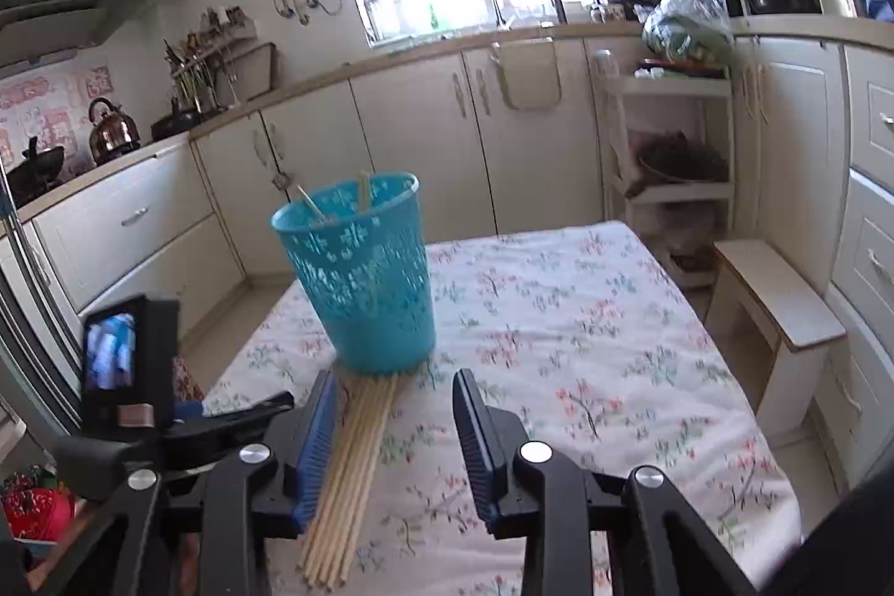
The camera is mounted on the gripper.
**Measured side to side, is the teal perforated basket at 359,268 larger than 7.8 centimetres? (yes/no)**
Yes.

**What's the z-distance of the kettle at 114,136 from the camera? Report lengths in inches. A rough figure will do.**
47 inches.

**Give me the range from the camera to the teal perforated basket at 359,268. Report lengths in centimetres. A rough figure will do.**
29 centimetres.

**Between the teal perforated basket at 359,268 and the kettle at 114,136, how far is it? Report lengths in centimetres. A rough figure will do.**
159 centimetres.

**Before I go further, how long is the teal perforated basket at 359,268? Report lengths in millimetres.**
194 millimetres.

